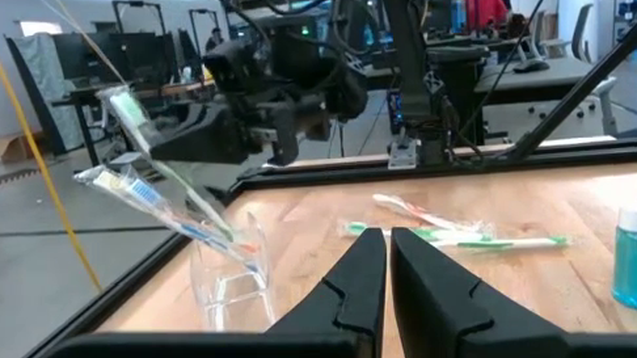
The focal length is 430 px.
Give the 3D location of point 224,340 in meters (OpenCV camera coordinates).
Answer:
(-0.008, 0.014, 0.036)

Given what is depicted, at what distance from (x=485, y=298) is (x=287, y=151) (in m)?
0.32

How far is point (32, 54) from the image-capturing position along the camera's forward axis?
4.16m

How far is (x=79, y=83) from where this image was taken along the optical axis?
408.0cm

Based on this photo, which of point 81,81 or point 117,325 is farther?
point 81,81

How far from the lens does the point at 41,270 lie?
2655mm

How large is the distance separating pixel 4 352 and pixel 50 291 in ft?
1.61

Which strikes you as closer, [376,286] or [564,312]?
[376,286]

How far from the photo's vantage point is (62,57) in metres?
3.98

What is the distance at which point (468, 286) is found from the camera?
0.07m

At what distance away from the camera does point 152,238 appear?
2.87 m

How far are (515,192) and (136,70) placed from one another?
4.31 metres

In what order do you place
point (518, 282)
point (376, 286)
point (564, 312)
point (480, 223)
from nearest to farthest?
point (376, 286) < point (564, 312) < point (518, 282) < point (480, 223)

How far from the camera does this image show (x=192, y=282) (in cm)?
51.5

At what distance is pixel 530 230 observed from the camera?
1.654 feet

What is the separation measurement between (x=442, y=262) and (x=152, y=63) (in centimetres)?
473.8

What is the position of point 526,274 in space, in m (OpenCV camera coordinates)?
(0.211, 0.097, 0.419)

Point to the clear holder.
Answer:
(230, 276)
